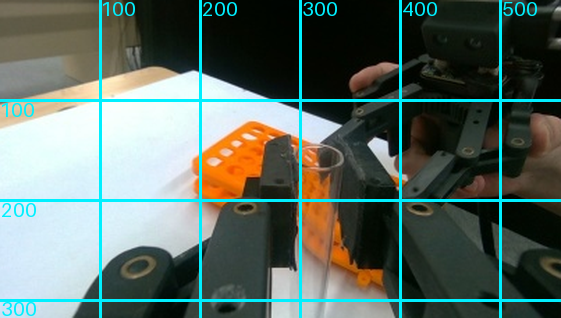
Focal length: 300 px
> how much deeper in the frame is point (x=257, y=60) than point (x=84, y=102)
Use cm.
79.2
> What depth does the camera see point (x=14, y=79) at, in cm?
183.7
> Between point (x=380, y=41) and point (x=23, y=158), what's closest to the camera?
point (x=23, y=158)
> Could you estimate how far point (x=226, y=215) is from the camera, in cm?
7.1
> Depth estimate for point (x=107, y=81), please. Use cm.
56.1
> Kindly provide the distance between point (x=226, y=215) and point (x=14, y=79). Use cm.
244.0
